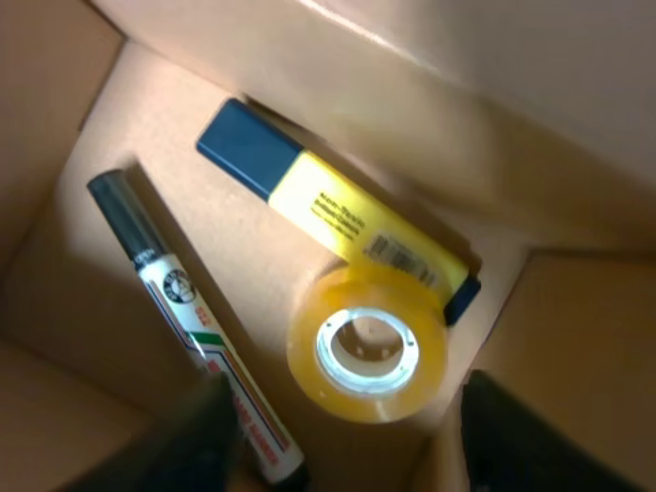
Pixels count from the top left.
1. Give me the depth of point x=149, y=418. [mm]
It's 178 mm away.
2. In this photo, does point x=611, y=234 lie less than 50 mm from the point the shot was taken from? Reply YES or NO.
NO
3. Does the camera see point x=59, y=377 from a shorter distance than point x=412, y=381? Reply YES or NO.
NO
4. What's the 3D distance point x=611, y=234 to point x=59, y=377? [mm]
roughly 194 mm
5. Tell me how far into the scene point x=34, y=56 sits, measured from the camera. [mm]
It's about 140 mm away.
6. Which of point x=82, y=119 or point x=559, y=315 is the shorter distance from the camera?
I'd say point x=559, y=315.
